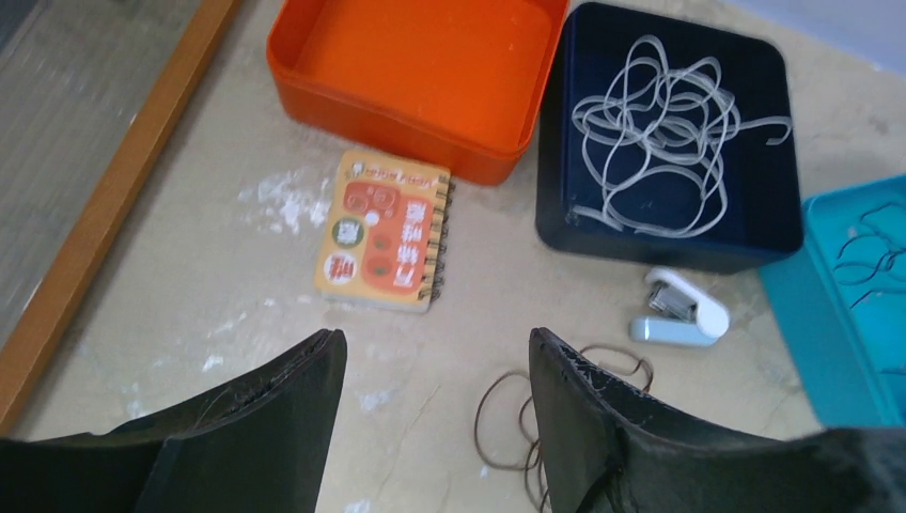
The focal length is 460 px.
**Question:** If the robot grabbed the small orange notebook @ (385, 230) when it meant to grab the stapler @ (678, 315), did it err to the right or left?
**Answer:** left

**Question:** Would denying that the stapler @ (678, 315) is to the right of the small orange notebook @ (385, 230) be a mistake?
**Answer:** yes

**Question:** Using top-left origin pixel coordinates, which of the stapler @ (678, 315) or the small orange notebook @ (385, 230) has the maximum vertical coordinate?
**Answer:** the stapler

